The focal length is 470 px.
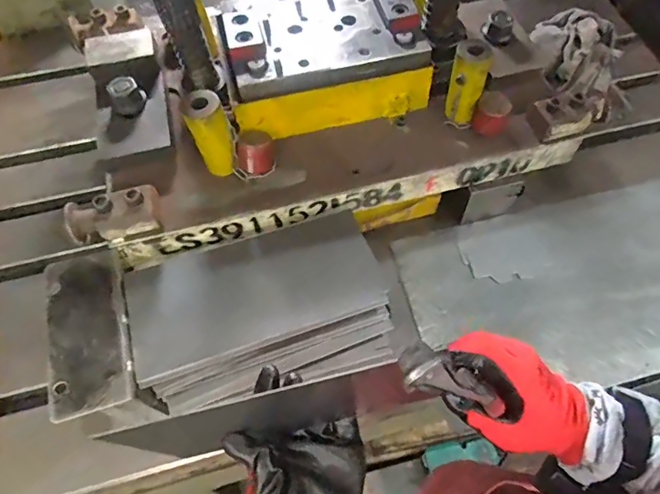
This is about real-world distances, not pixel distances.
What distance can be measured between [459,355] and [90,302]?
369 millimetres

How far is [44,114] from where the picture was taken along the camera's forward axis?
33.14 inches

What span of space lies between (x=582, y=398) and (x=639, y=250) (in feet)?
1.199

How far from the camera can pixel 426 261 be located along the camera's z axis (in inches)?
24.84

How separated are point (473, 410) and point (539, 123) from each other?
37.7cm

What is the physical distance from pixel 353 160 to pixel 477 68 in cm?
17.7

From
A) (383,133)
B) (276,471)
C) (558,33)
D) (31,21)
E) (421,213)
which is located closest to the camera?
(276,471)

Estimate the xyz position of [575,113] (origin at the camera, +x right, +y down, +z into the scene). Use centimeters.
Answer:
(29.7, -16.2, 54.2)

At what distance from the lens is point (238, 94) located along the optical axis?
0.527 m

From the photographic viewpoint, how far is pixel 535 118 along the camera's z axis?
55.7cm

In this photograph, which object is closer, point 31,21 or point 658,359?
point 658,359

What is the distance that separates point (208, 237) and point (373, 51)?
284 mm

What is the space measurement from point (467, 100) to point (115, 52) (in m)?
0.426

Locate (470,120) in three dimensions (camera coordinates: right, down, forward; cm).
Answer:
(17.6, -15.9, 57.1)

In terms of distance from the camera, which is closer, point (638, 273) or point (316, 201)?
point (316, 201)

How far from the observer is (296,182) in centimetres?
55.3

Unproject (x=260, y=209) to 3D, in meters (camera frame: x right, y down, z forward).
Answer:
(-0.080, -0.044, 0.552)

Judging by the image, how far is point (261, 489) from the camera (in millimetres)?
380

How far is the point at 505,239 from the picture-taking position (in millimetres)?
625

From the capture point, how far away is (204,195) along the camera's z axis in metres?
0.553

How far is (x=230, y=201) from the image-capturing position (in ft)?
1.809

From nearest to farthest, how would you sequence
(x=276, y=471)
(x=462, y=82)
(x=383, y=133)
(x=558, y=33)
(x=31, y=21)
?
(x=276, y=471) < (x=462, y=82) < (x=383, y=133) < (x=558, y=33) < (x=31, y=21)

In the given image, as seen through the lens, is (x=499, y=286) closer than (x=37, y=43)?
Yes
